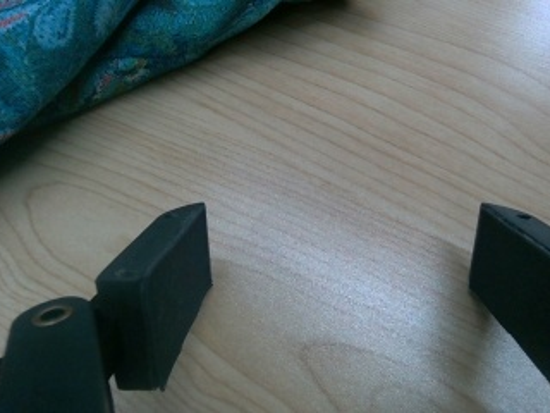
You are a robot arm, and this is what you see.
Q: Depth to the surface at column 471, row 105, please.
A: approx. 13.0 centimetres
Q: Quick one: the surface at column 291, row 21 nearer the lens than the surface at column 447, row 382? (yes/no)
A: no
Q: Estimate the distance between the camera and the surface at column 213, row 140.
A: approx. 13.1 centimetres
